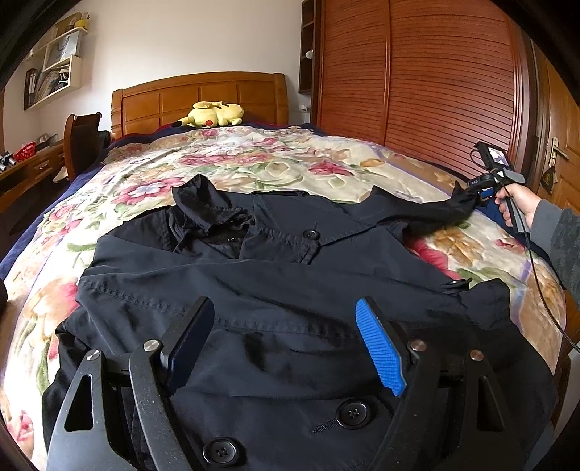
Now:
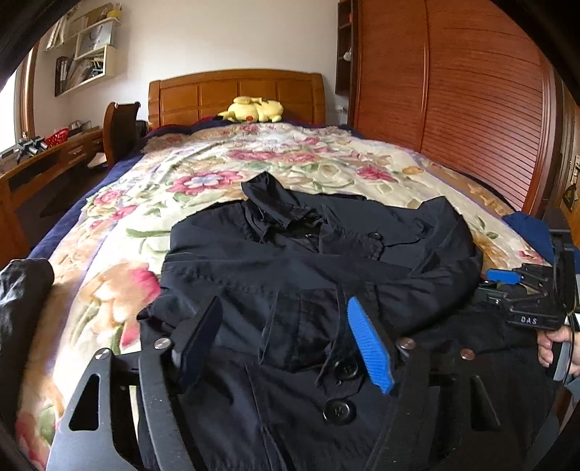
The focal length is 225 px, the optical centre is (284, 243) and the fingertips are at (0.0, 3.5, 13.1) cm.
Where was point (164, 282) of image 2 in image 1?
[77, 297]
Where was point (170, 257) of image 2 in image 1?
[88, 270]
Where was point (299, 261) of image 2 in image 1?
[199, 271]
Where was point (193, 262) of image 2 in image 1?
[102, 276]
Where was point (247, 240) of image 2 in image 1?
[162, 249]
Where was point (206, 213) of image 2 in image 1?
[130, 223]
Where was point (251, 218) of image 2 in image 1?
[172, 225]
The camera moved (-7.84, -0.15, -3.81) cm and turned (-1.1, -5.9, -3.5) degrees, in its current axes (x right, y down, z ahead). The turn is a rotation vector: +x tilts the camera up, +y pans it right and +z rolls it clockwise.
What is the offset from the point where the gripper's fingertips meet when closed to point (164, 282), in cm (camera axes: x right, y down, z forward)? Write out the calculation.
Same point in image 1: (77, 297)
Lens distortion: too large to triangulate
Depth by eye ≈ 22.5 cm
Right of the camera ≈ -13.5 cm
Down from the camera ≈ 4.3 cm
From the fingertips = (right, down, depth) − fingertips = (-13.5, 4.3, 22.5) − (0.0, 3.5, 13.1) = (-13.5, 0.8, 9.4) cm
Between the fingers? no
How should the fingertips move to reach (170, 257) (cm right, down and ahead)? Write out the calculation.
Same point in image 1: (88, 270)
Lens distortion: too large to triangulate
Depth by eye ≈ 25.8 cm
Right of the camera ≈ -14.4 cm
Down from the camera ≈ 1.7 cm
From the fingertips = (right, down, depth) − fingertips = (-14.4, 1.7, 25.8) − (0.0, 3.5, 13.1) = (-14.4, -1.8, 12.7) cm
Between the fingers? no
